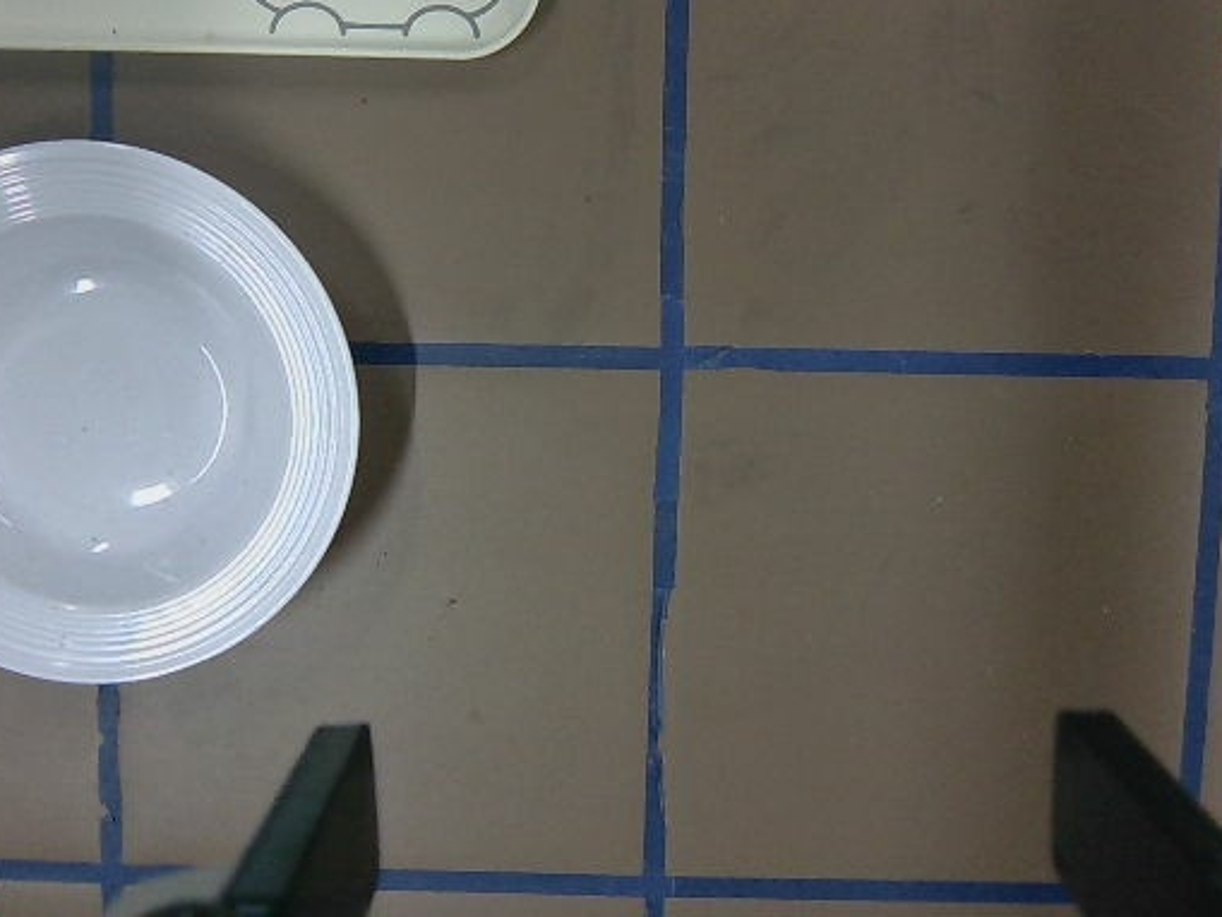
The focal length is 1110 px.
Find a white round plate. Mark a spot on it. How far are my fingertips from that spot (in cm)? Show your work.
Where the fingertips would meet: pixel (709, 750), depth ≈ 16.0 cm
White round plate: pixel (104, 390), depth ≈ 47.5 cm
Ahead = object depth - fingertip depth = 47.5 - 16.0 = 31.5 cm
Right of the fingertips ≈ -23.8 cm
Down from the fingertips ≈ -3.6 cm
Distance = √(ahead² + right² + down²) = √(31.5² + (-23.8)² + (-3.6)²) = 39.6 cm
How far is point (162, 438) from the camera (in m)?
0.478
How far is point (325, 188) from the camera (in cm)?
47.3
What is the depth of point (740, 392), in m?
0.480
